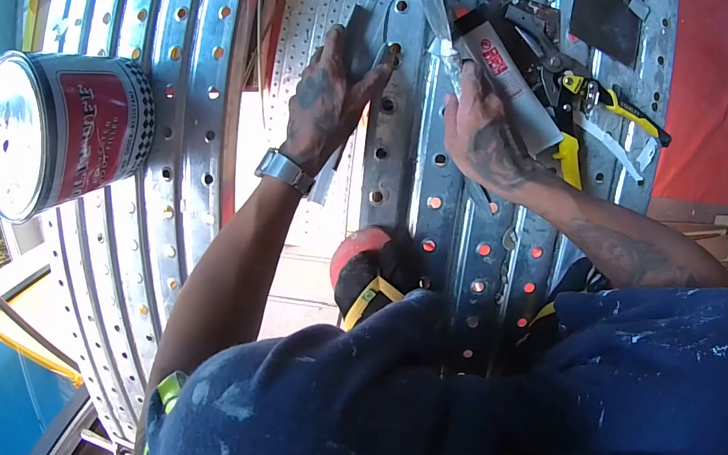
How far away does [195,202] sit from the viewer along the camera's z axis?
49.1cm

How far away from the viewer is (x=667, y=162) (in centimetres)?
288.8

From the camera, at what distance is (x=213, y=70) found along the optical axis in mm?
439

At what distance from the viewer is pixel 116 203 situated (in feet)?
1.660

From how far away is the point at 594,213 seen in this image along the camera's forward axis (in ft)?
0.996

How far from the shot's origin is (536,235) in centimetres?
46.8

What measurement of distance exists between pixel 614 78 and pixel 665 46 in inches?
3.98

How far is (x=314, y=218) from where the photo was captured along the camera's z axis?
1.946 m

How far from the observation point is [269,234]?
342 millimetres

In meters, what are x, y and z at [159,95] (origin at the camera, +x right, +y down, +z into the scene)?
(-0.279, -0.160, 0.456)

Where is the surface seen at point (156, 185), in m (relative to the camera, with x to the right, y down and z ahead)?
(-0.287, -0.049, 0.490)

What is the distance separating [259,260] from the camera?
1.118 feet

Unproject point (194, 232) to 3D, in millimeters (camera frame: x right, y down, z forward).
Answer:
(-230, 10, 505)

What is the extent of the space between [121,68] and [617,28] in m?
0.620

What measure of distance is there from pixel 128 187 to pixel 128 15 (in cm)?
23.3

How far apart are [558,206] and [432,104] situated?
188 millimetres
